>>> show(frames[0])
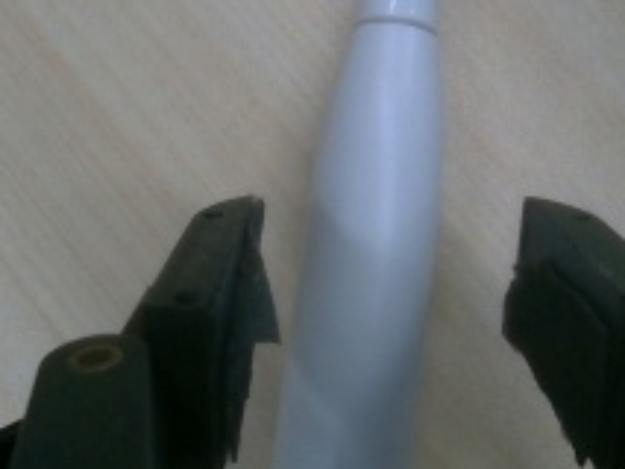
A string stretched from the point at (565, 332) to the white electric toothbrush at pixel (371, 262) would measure 4.0 centimetres.
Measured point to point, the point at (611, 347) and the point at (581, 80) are 7.9 centimetres apart.
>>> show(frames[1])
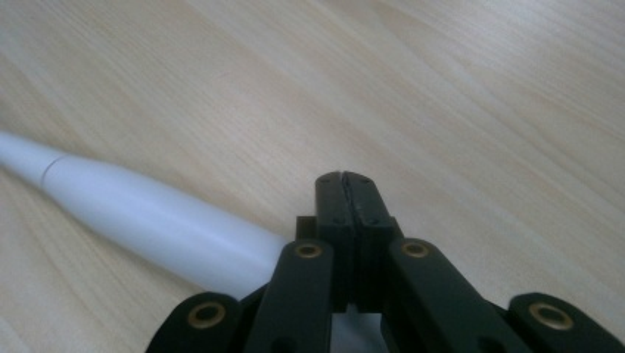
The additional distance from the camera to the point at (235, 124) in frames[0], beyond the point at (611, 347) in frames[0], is 6.1 centimetres.
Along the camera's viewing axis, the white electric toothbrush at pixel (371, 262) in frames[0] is 11.5 centimetres out.
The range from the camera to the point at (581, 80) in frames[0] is 13.3 centimetres.
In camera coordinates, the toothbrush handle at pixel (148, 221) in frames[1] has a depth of 11.2 centimetres.
